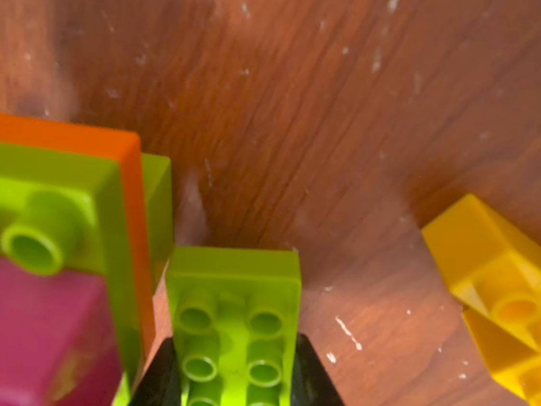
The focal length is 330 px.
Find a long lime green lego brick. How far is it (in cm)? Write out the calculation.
Location: (156, 165)
Endpoints: (155, 155), (163, 271)
Span in the image = √((163 − 155)² + (271 − 155)²) = 116 px
True span ≈ 2.9 cm
Depth = focal length × true span ÷ span in the image = 330 × 2.9 ÷ 116 = 8.2 cm
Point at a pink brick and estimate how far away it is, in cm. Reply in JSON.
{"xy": [34, 340], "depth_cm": 4.6}
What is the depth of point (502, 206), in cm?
8.2
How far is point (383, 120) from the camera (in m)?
0.075
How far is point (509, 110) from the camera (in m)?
0.070
